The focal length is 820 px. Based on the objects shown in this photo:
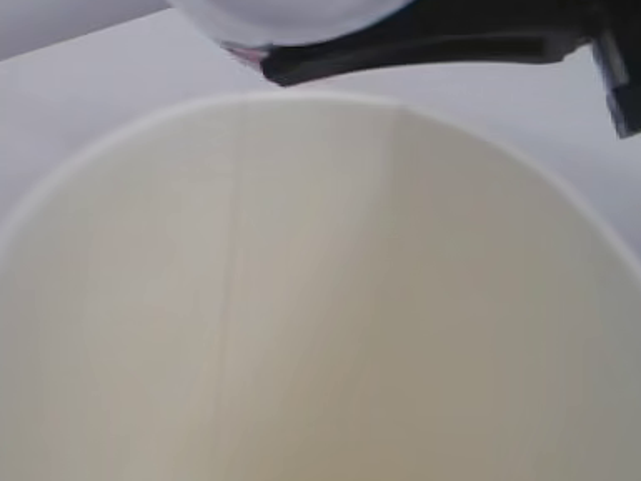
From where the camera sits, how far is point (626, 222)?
36.4 cm

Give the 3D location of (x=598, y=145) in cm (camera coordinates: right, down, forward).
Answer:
(14.1, -4.8, 43.0)

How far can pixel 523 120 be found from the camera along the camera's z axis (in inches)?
17.55

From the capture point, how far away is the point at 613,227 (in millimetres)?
357

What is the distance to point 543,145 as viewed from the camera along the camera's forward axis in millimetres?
420

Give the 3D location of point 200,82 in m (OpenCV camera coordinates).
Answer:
(-0.063, -0.083, 0.425)

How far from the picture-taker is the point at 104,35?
46.3 cm

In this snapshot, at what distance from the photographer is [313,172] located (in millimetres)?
112

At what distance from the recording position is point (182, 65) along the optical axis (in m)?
0.44

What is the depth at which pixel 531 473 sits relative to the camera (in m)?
0.10

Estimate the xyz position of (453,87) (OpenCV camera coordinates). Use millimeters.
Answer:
(75, -87, 471)

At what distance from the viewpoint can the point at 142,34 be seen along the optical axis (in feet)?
1.55
